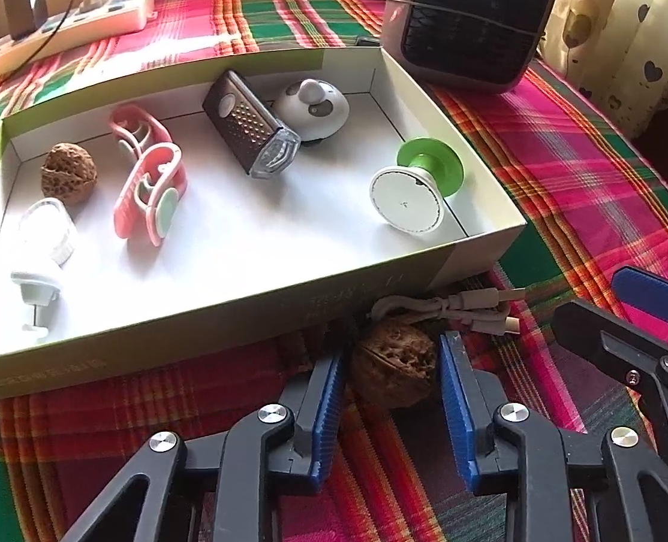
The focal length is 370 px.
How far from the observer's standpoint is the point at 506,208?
5.34 inches

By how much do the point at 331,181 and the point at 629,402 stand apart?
0.182 meters

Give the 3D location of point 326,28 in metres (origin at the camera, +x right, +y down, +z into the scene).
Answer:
(-0.015, -0.223, 0.289)

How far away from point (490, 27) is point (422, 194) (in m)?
0.160

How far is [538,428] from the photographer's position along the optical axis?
0.067 metres

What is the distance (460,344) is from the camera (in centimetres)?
10.7

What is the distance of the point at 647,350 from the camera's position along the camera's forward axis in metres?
0.081

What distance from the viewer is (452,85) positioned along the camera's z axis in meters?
0.240

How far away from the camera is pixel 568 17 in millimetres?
307

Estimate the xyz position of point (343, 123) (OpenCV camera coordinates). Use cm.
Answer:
(0.4, -8.4, 20.0)

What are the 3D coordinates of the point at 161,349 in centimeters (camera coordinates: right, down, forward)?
(-5.5, 2.5, 10.7)

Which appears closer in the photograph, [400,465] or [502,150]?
[400,465]

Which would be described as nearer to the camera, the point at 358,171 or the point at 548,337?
the point at 548,337

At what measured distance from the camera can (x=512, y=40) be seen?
0.198 m

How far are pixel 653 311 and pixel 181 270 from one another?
0.678 feet

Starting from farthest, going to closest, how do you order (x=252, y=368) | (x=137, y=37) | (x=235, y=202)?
(x=137, y=37), (x=235, y=202), (x=252, y=368)

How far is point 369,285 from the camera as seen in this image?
119 mm

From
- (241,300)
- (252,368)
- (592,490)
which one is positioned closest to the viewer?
(592,490)

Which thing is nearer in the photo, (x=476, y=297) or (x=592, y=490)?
(x=592, y=490)

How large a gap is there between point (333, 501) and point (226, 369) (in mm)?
57

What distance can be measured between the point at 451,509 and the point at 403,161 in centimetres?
14.8

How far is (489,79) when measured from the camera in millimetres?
227

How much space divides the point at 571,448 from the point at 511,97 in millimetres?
286
